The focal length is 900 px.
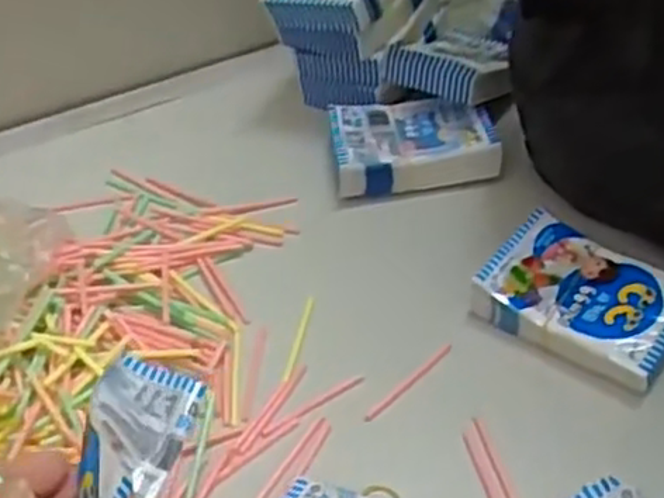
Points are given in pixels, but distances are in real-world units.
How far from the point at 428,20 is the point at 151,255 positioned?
0.903ft

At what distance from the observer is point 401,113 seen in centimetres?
61.5

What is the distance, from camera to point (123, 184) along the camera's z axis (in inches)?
24.64

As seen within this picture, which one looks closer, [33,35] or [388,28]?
[388,28]

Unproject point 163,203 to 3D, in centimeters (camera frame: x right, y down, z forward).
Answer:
(-11.3, -3.1, 60.8)

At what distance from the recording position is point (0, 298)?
0.46m

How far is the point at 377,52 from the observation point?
0.61 meters

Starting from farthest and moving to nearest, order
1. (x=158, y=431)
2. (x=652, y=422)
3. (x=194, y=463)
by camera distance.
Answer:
(x=652, y=422) > (x=194, y=463) > (x=158, y=431)

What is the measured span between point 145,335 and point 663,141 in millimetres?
299

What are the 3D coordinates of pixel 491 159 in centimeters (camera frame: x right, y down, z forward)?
(10.2, -5.7, 57.4)

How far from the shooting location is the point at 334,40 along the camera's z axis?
1.969 feet

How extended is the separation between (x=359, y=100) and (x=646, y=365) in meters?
0.28

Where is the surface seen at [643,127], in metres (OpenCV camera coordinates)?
(0.165, -0.064, 0.474)

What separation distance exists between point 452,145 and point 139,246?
208 millimetres

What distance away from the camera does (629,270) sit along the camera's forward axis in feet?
1.63

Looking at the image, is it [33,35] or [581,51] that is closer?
[581,51]

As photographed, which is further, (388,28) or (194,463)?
(388,28)

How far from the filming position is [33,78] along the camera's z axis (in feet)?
2.83

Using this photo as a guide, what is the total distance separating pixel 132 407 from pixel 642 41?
0.995 ft

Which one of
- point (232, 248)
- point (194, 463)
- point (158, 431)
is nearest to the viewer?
point (158, 431)

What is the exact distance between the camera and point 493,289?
0.49 meters

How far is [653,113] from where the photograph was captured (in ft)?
1.53

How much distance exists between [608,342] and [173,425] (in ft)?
0.73
